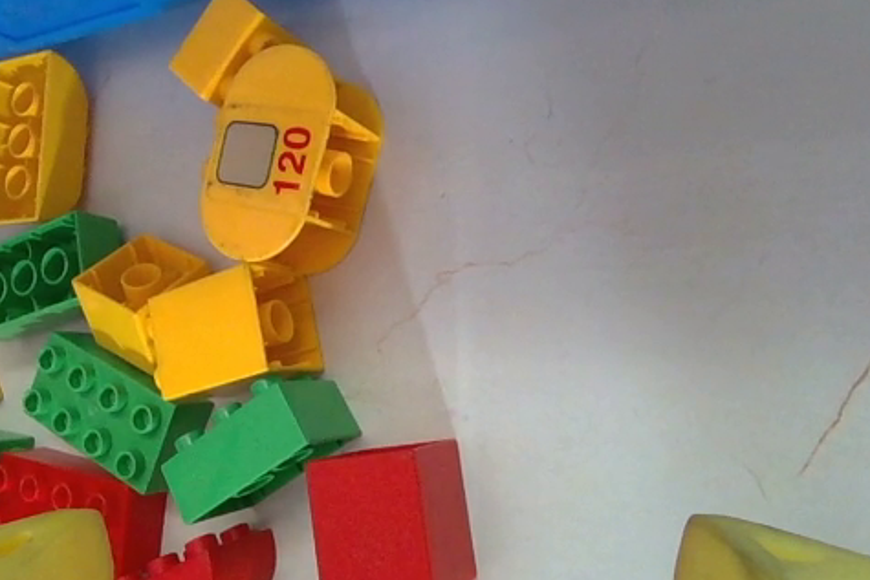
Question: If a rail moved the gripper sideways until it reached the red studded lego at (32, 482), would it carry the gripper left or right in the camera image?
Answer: Left

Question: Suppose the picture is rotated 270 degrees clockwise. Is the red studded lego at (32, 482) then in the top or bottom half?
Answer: Bottom

